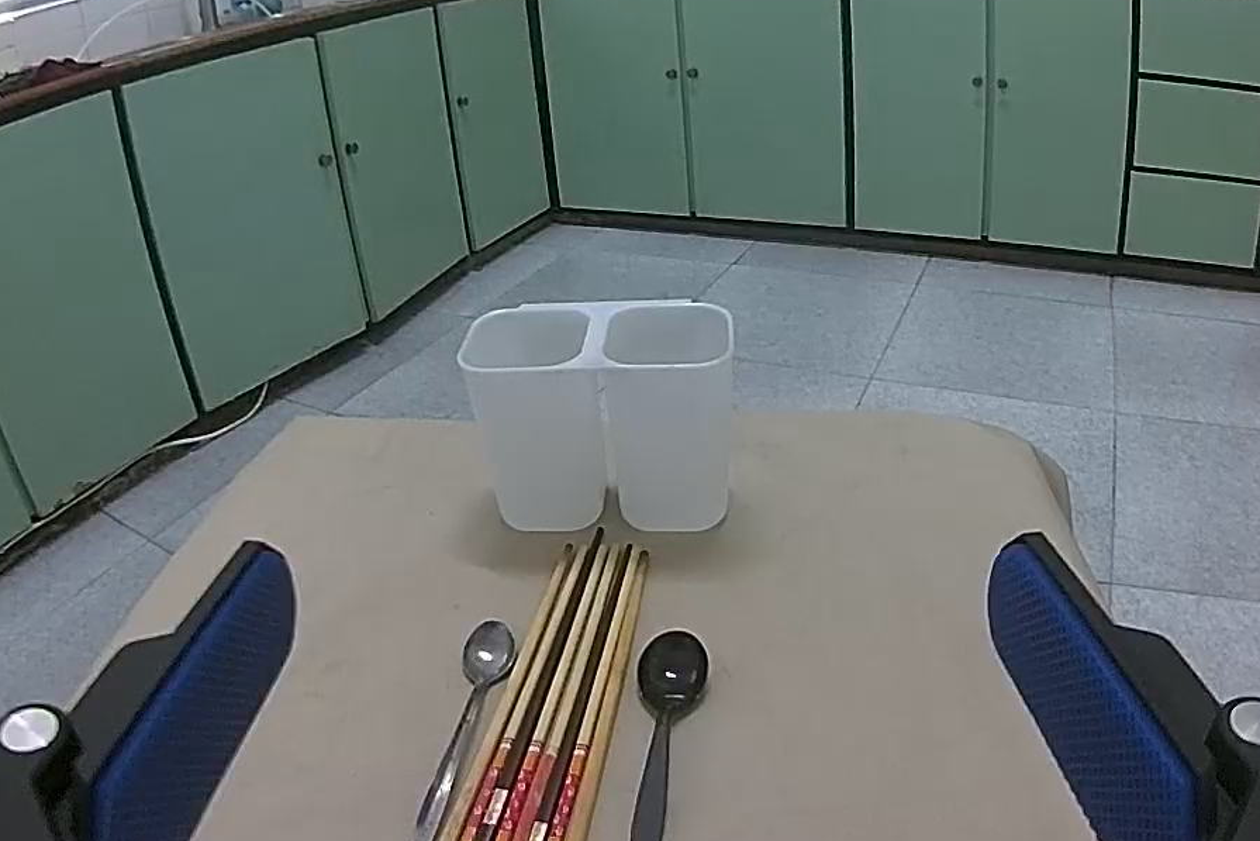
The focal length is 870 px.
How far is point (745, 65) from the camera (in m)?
2.225
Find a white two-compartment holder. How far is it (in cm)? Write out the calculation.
Position in the image: (582, 395)
Endpoints: (475, 416), (731, 416)
Size in the image = 731 − 475 = 256 px
Physical size ≈ 14.2 cm
Depth = focal length × physical size ÷ size in the image = 870 × 14.2 ÷ 256 = 48.3 cm
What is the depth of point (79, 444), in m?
1.332
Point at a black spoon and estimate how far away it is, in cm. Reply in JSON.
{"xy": [676, 662], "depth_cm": 39.1}
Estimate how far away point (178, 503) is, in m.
1.400
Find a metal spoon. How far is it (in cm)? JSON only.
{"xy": [487, 655], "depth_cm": 41.3}
